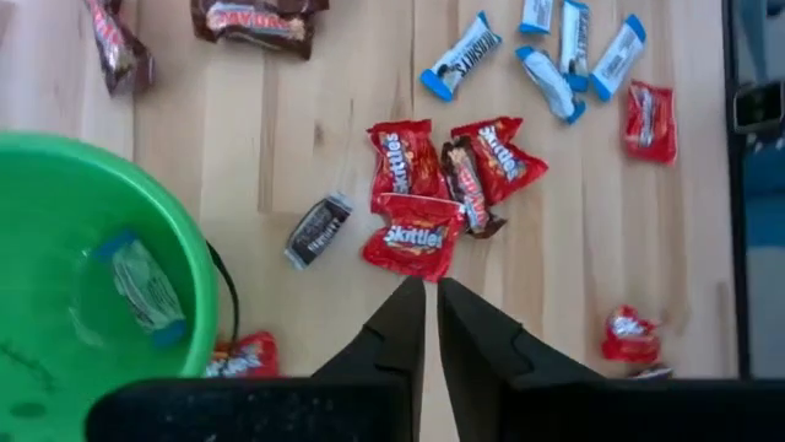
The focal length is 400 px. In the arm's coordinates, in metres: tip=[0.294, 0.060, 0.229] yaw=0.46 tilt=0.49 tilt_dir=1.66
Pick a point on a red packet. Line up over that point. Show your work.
Red packet: at (239, 357)
Where the gripper would land: (356, 276)
Offset right in the image ≈ -0.091 m
Offset up in the image ≈ -0.063 m
Image right, in the arm's axes = (cos(yaw), sin(yaw)) = (cos(0.46), sin(0.46)) = (0.896, 0.444)
Image up, in the arm's axes = (-sin(yaw), cos(yaw)) = (-0.444, 0.896)
Move = offset right * image right + offset up * image up = -0.091 * (0.896, 0.444) + (-0.063) * (-0.444, 0.896) = (-0.054, -0.097) m
Goal = tip + move = (0.294, 0.060) + (-0.054, -0.097) = (0.240, -0.037) m
Distance to move = sqrt((-0.054)^2 + (-0.097)^2) = 0.111 m
Lined up to begin with (within 0.02 m)? 0.111 >= 0.02, so no
